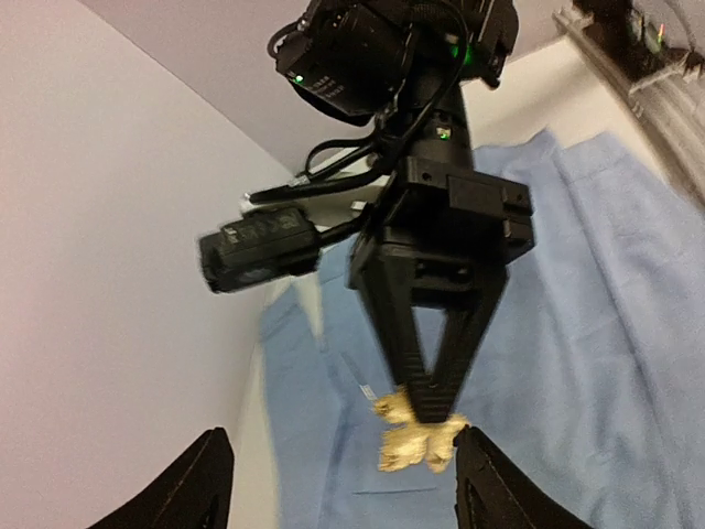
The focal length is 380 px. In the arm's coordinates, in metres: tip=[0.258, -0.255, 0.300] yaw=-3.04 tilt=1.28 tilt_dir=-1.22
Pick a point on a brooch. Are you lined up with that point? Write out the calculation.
Brooch: at (419, 440)
Going straight down, the gripper lands at: (550, 485)
Gap right in the image ≈ -0.013 m
Gap up in the image ≈ 0.018 m
Image right, in the arm's axes = (cos(yaw), sin(yaw)) = (cos(-3.04), sin(-3.04)) = (-0.995, -0.101)
Image up, in the arm's axes = (-sin(yaw), cos(yaw)) = (0.101, -0.995)
Move = gap right × image right + gap up × image up = -0.013 × (-0.995, -0.101) + 0.018 × (0.101, -0.995) = (0.015, -0.017) m
Target = tip + move = (0.258, -0.255) + (0.015, -0.017) = (0.273, -0.272) m
Length of the move = √(0.015² + (-0.017)²) = 0.023 m
Lined up (within 0.02 m)? 0.023 ≥ 0.02, so no
